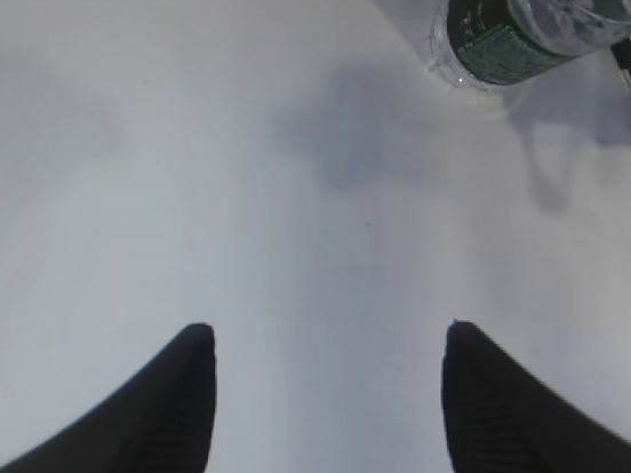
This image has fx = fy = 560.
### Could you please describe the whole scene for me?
The view shows a mostly empty, pale, smooth surface with soft shadows across it. A clear, shiny container with a dark green section is partly visible in the top right corner, with something dark at the right edge near it. Two dark gripper fingers reach in from the bottom corners.

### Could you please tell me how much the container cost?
Sorry, the photo can't show that.

### i need the depth for the spot at pixel 169,326
In mm, please. Tell me briefly.
About 289 mm.

### Along the viewing direction, how far away is the bottle at 536,17, in mm? Tell me briefly.
Somewhere near 225 mm.

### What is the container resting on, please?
A pale, smooth surface.

### Tell me how far it is between the bottle at 536,17 and the spot at pixel 169,326. In mm, please. Tell me briefly.
Close to 220 mm.

### Distance from camera: which is greater, the spot at pixel 407,365 or the spot at pixel 509,386? Answer in a sentence.
The spot at pixel 407,365 is deeper.

